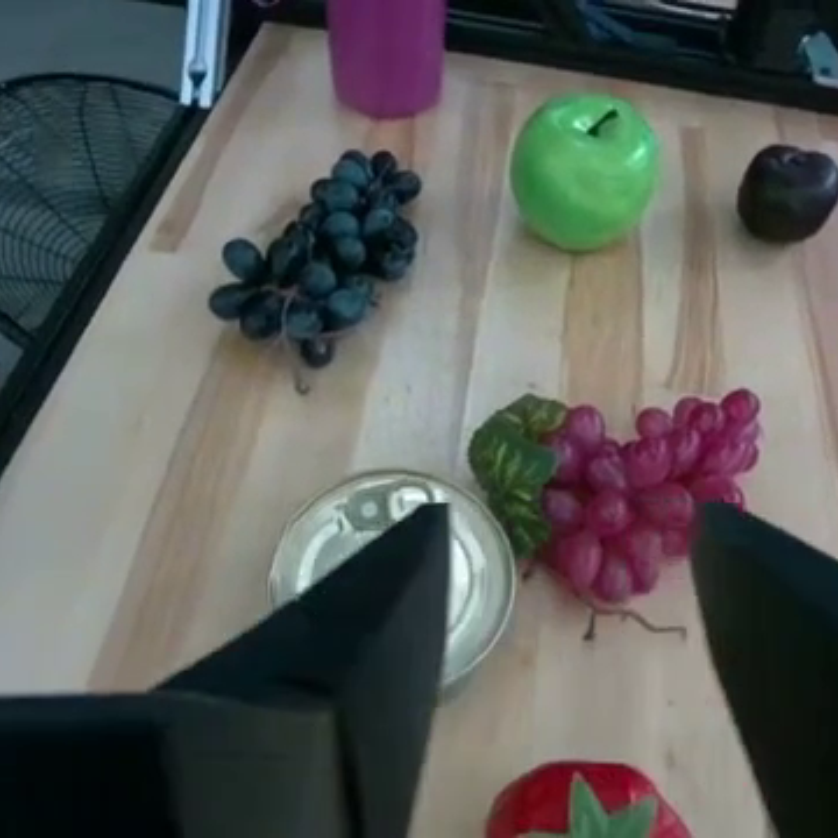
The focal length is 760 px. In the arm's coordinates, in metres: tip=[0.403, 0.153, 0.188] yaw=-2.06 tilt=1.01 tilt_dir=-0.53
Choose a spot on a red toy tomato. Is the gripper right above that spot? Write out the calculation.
Red toy tomato: pixel (578, 799)
Going straight down, the gripper lands at: (518, 777)
Offset right in the image ≈ 0.016 m
Offset up in the image ≈ -0.009 m
Image right, in the arm's axes = (cos(yaw), sin(yaw)) = (cos(-2.06), sin(-2.06)) = (-0.470, -0.883)
Image up, in the arm's axes = (-sin(yaw), cos(yaw)) = (0.883, -0.470)
Move = offset right × image right + offset up × image up = 0.016 × (-0.470, -0.883) + (-0.009) × (0.883, -0.470) = (-0.015, -0.010) m
Goal = tip + move = (0.403, 0.153) + (-0.015, -0.010) = (0.388, 0.143) m
Length of the move = √((-0.015)² + (-0.010)²) = 0.018 m
Lined up (within 0.02 m)? 0.018 < 0.02, so yes
